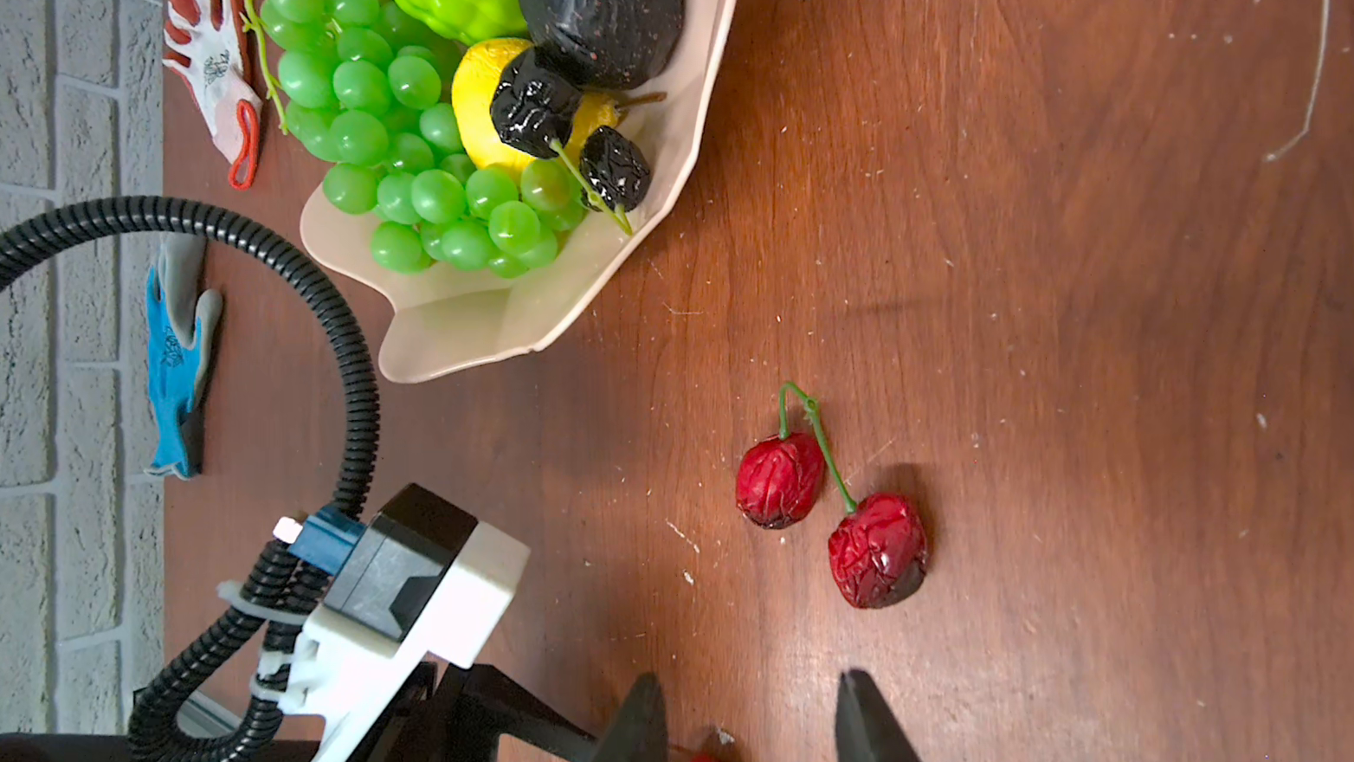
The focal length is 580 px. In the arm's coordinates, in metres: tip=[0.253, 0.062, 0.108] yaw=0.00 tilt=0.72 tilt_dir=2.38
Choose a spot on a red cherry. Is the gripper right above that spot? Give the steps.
Red cherry: at (880, 542)
Spot straight below the gripper: (909, 560)
Error right in the image ≈ -0.008 m
Error up in the image ≈ 0.005 m
Image right, in the arm's axes = (cos(yaw), sin(yaw)) = (cos(0.00), sin(0.00)) = (1.000, 0.000)
Image up, in the arm's axes = (-sin(yaw), cos(yaw)) = (0.000, 1.000)
Move = error right × image right + error up × image up = -0.008 × (1.000, 0.000) + 0.005 × (0.000, 1.000) = (-0.008, 0.005) m
Goal = tip + move = (0.253, 0.062) + (-0.008, 0.005) = (0.245, 0.067) m
Length of the move = √((-0.008)² + 0.005²) = 0.009 m
Lined up (within 0.02 m)? 0.009 < 0.02, so yes
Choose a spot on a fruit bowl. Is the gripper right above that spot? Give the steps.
Fruit bowl: at (464, 318)
Spot straight below the gripper: (909, 560)
Error right in the image ≈ -0.183 m
Error up in the image ≈ 0.074 m
Image right, in the arm's axes = (cos(yaw), sin(yaw)) = (cos(0.00), sin(0.00)) = (1.000, 0.000)
Image up, in the arm's axes = (-sin(yaw), cos(yaw)) = (0.000, 1.000)
Move = error right × image right + error up × image up = -0.183 × (1.000, 0.000) + 0.074 × (0.000, 1.000) = (-0.183, 0.074) m
Goal = tip + move = (0.253, 0.062) + (-0.183, 0.074) = (0.070, 0.136) m
Length of the move = √((-0.183)² + 0.074²) = 0.197 m
Lined up (within 0.02 m)? 0.197 ≥ 0.02, so no
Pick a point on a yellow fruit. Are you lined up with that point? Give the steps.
Yellow fruit: at (486, 58)
Spot straight below the gripper: (909, 560)
Error right in the image ≈ -0.144 m
Error up in the image ≈ 0.160 m
Image right, in the arm's axes = (cos(yaw), sin(yaw)) = (cos(0.00), sin(0.00)) = (1.000, 0.000)
Image up, in the arm's axes = (-sin(yaw), cos(yaw)) = (0.000, 1.000)
Move = error right × image right + error up × image up = -0.144 × (1.000, 0.000) + 0.160 × (0.000, 1.000) = (-0.144, 0.160) m
Goal = tip + move = (0.253, 0.062) + (-0.144, 0.160) = (0.109, 0.222) m
Length of the move = √((-0.144)² + 0.160²) = 0.215 m
Lined up (within 0.02 m)? 0.215 ≥ 0.02, so no
